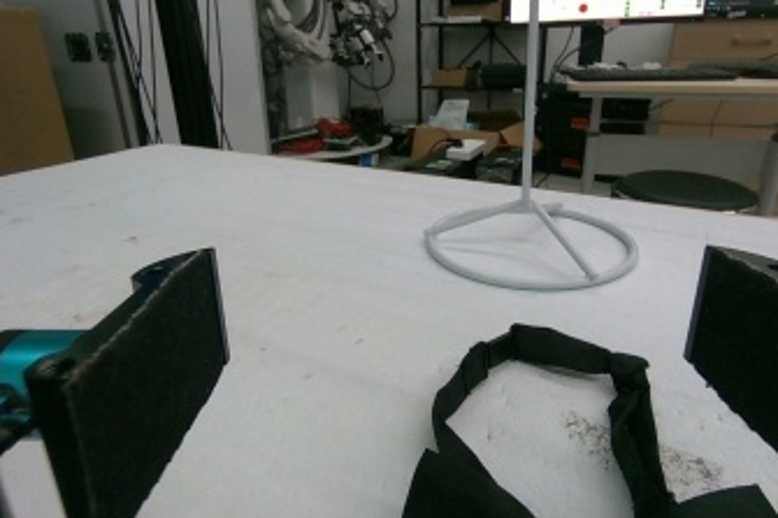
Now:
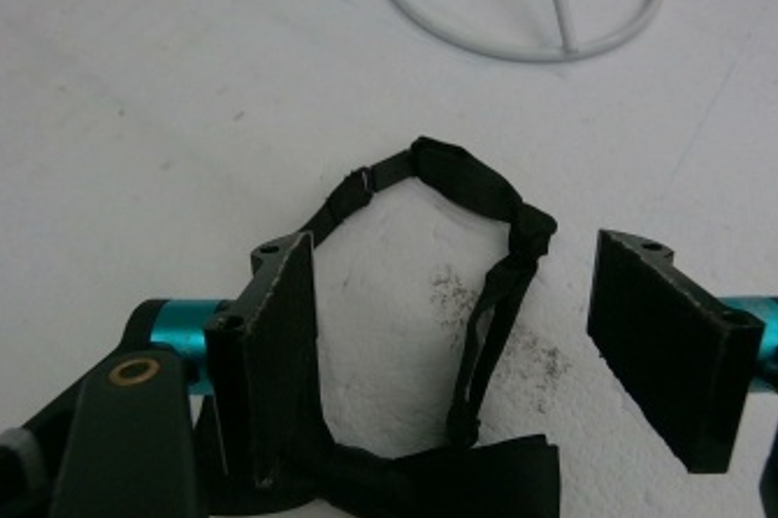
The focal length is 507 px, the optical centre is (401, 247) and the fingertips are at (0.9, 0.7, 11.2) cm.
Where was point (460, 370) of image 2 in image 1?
[625, 481]
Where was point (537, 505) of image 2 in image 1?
out of view
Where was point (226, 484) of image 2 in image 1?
out of view
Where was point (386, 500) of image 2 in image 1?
out of view
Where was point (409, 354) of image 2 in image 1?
[571, 480]
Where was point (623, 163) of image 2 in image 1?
[671, 333]
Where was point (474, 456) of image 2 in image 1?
[684, 508]
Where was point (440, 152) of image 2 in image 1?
[532, 331]
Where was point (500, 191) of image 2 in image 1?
[590, 351]
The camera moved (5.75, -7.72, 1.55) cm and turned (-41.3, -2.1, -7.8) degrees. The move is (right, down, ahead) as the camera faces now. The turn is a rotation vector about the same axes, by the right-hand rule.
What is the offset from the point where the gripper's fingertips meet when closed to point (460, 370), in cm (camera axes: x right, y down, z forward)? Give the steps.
Match in image 1: (625, 481)
Lens distortion: small
With the camera's turn undone = (625, 481) rotated by (41.3, 2.1, 7.8) degrees = (624, 127)
Shift in y = 127 - 370 = -243 px
Pixels from centre = 127 - 247 = -120 px
Depth = (focal length * move down - pixels from centre * move ahead) / shift = (507 * (-7.72) - (-120) * 1.55) / (-243) = (-3914.04 - (-186)) / (-243) = -3728.04 / (-243) = 15.3 cm
Right of the camera = (x - centre x) * depth / focal length = (460 - 401) * 15.3 / 507 = 1.8 cm
Down from the camera = (y - centre y) * depth / focal length = (370 - 247) * 15.3 / 507 = 3.7 cm
From the fingertips = (right, down, depth) - fingertips = (1.8, 3.7, 15.3) - (0.9, 0.7, 11.2) = (0.9, 3.0, 4.1) cm
Between the fingers? no
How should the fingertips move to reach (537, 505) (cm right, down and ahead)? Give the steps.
Match in image 1: out of view, so can't triangulate
Estimated depth ≈ 12.4 cm
Right of the camera = (x - centre x) * depth / focal length = (537 - 401) * 12.4 / 507 = 3.3 cm
Down from the camera = (y - centre y) * depth / focal length = (505 - 247) * 12.4 / 507 = 6.3 cm
From the fingertips = (right, down, depth) - fingertips = (3.3, 6.3, 12.4) - (0.9, 0.7, 11.2) = (2.4, 5.6, 1.2) cm
Between the fingers? no
